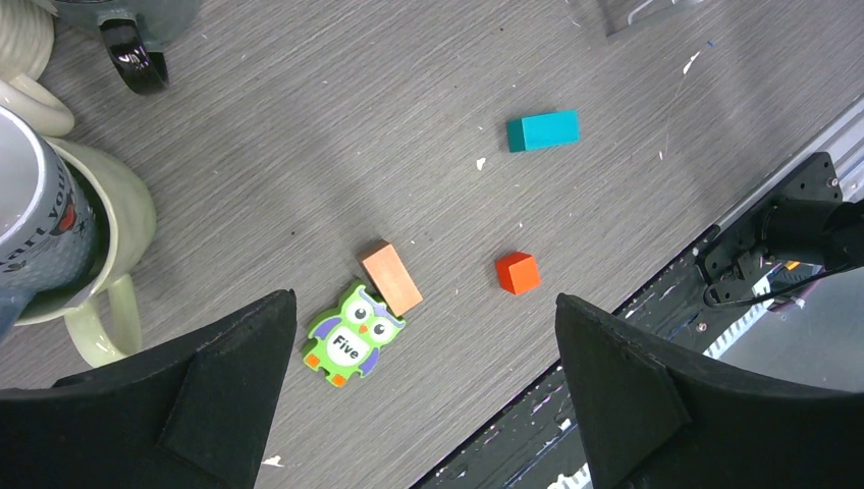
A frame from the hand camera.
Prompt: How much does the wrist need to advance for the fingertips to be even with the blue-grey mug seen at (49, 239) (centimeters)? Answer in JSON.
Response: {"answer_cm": 2.9}

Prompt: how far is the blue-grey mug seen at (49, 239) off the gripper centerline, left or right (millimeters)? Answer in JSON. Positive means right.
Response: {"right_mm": -147}

